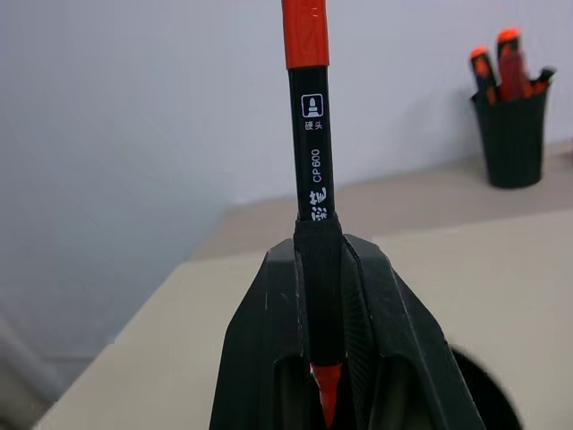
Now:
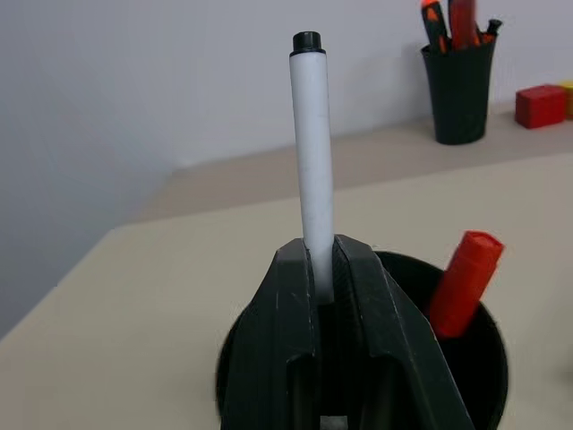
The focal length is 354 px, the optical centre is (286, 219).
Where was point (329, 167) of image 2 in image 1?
moved
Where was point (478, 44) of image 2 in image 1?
[529, 96]
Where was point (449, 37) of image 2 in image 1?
[499, 85]
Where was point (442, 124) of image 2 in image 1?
[494, 168]
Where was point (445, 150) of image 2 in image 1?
[498, 194]
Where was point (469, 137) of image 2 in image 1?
[524, 181]
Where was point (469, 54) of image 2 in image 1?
[520, 104]
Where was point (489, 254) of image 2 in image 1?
moved
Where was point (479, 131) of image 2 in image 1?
[534, 175]
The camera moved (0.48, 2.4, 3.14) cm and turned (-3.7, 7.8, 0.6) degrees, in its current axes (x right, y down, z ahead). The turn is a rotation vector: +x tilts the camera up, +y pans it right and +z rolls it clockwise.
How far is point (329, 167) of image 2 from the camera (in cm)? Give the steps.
Match in image 1: it moved, so can't triangulate
Depth ≈ 9.7 cm
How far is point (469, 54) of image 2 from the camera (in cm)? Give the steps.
Match in image 1: (520, 104)
Lens distortion: small
Corrected for the turn = (520, 104) rotated by (3.7, -7.8, -0.6) degrees = (459, 86)
Parallax in y = 86 - 54 = 32 px
Pixels from centre = 86 - 219 = -133 px
Depth = (focal length * move down - pixels from centre * move ahead) / parallax = (354 * 2.4 - (-133) * 3.14) / 32 = (849.6 - (-417.62)) / 32 = 1267.22 / 32 = 39.6 cm
